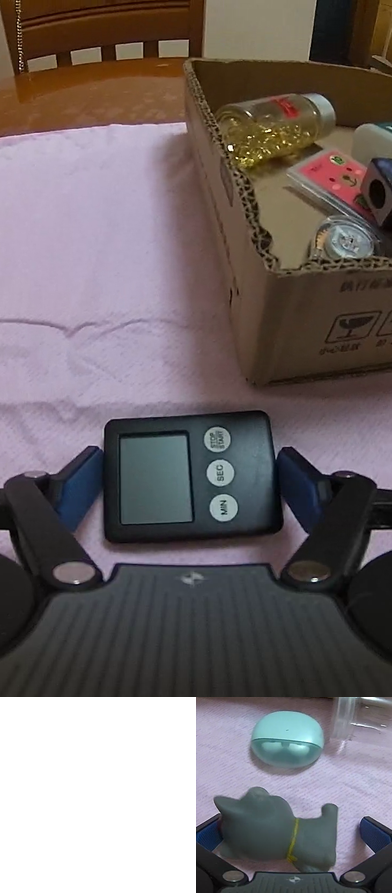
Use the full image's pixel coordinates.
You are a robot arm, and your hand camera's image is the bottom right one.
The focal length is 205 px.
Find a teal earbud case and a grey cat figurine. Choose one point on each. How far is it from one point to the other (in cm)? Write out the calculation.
Teal earbud case: pixel (288, 739), depth ~ 15.7 cm
Grey cat figurine: pixel (279, 831), depth ~ 10.7 cm
Difference in the image plane ~ 5.7 cm
Depth difference = 15.7 - 10.7 = 5.0 cm
Distance = sqrt(difference in the image plane**2 + depth difference**2) = sqrt(5.7**2 + 5.0**2) = 7.6 cm
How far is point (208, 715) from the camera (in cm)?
19.2
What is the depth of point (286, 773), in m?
0.167
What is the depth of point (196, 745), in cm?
17.8
